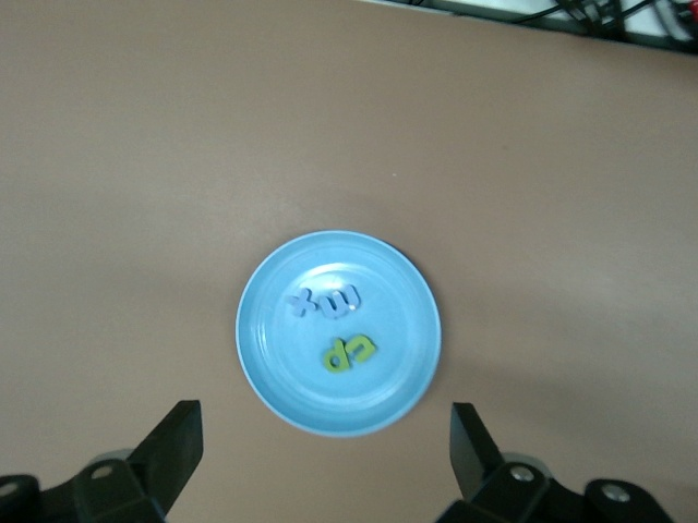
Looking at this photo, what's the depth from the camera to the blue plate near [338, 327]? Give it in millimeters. 425 mm
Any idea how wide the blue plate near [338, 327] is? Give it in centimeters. 19.8 cm
